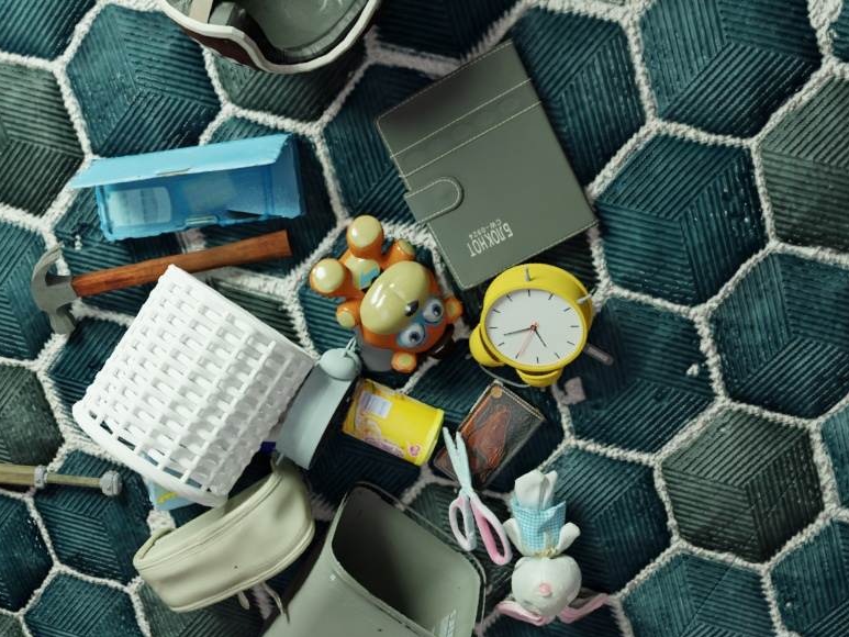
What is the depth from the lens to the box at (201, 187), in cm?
106.6
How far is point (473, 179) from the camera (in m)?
1.032
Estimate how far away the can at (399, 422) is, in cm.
112.6
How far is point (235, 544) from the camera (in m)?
1.082
